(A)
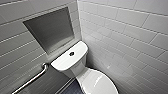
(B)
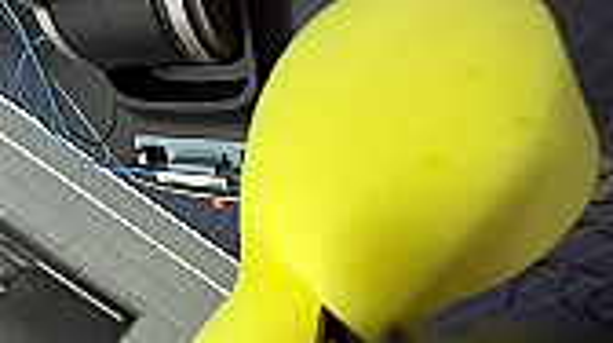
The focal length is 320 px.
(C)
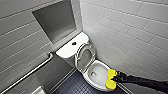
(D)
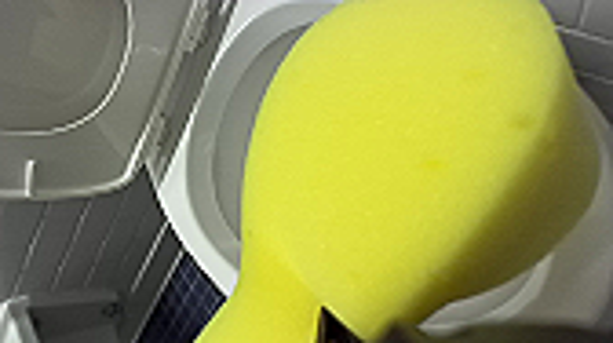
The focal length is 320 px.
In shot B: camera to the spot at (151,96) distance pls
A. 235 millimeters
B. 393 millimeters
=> B. 393 millimeters
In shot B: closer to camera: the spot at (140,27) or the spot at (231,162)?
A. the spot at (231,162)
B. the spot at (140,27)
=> B. the spot at (140,27)
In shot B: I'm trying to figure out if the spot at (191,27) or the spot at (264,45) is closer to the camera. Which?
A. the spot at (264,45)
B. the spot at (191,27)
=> B. the spot at (191,27)
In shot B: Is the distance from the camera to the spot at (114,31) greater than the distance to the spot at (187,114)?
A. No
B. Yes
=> A. No
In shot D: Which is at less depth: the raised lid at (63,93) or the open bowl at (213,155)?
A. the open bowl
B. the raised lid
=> B. the raised lid
